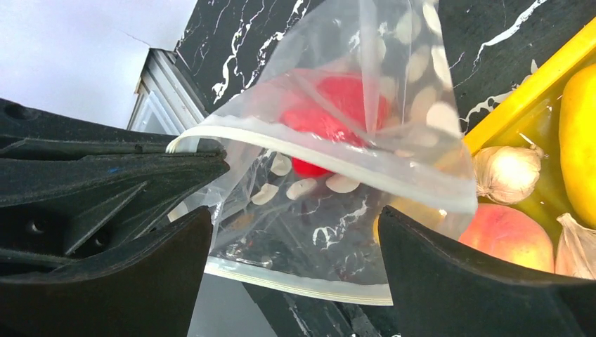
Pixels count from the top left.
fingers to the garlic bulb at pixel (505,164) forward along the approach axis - 2.2 in.
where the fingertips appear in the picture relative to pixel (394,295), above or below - Above.
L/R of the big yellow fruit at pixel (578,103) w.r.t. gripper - Right.
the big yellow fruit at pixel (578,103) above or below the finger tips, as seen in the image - Above.
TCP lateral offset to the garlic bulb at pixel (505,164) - 6.0 in right.
